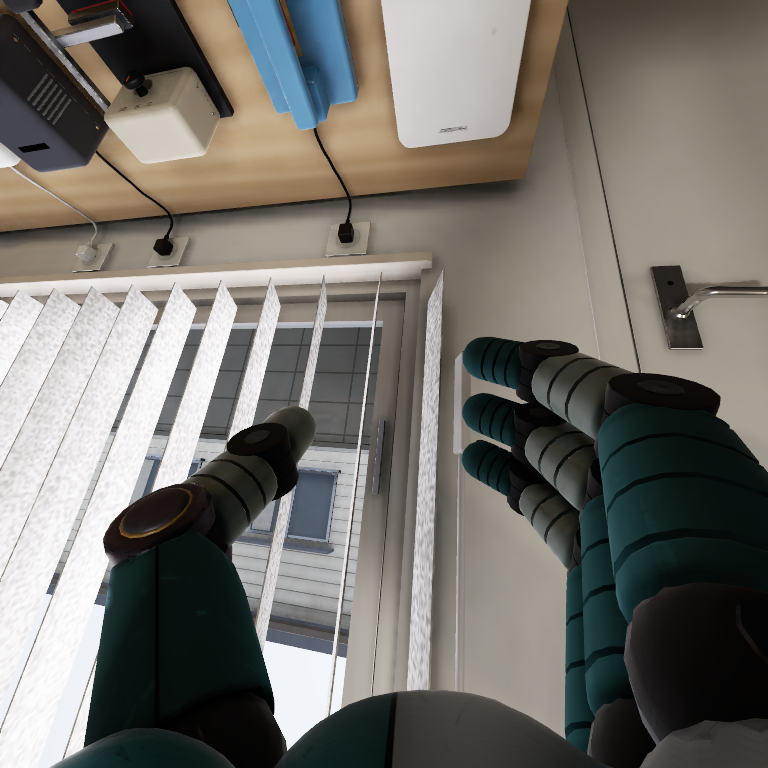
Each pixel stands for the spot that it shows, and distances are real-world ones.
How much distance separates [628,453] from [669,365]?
1.684 feet

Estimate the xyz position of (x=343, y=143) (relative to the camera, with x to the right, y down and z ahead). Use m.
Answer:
(-0.070, -0.414, 0.533)

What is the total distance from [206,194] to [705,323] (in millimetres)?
929

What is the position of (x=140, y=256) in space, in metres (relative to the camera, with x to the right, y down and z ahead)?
(-0.576, -0.302, 0.732)

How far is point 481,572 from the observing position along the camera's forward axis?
390 mm

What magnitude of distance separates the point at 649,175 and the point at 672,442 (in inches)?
30.05

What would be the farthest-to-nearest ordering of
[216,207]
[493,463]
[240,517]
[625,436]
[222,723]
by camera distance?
1. [216,207]
2. [493,463]
3. [240,517]
4. [625,436]
5. [222,723]

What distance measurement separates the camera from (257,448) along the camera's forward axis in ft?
0.51

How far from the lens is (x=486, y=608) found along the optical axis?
37.6 centimetres

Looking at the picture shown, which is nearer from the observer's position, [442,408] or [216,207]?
[442,408]

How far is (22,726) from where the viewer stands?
0.37m

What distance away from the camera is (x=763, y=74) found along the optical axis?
0.61 metres

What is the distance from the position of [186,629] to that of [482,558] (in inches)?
15.61

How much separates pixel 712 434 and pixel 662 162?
0.79 meters

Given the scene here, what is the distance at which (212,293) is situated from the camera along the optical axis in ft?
2.26

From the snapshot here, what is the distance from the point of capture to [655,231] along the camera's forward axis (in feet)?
1.74

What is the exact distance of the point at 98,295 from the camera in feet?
1.98

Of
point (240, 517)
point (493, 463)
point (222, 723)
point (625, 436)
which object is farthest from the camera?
point (493, 463)

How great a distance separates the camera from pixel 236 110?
19.71 inches

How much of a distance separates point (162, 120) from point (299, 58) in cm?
20.4

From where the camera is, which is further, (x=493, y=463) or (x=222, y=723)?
(x=493, y=463)

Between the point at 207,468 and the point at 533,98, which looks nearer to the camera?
the point at 207,468

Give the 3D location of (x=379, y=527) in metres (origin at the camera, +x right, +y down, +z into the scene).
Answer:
(-0.007, 0.221, 0.476)
